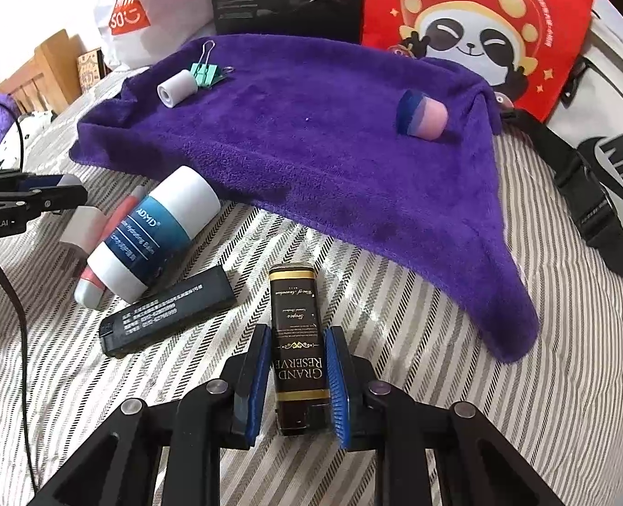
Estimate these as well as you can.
distance camera the white-blue ADMD tube @ <156, 230>
Answer:
That's 4.8 inches.
Work out how far the black bar @ <167, 312> is from the camera's viewpoint.
Answer:
Its depth is about 4.8 inches.
What's the depth to the point at <345, 278>?
Answer:
Approximately 5.6 inches.
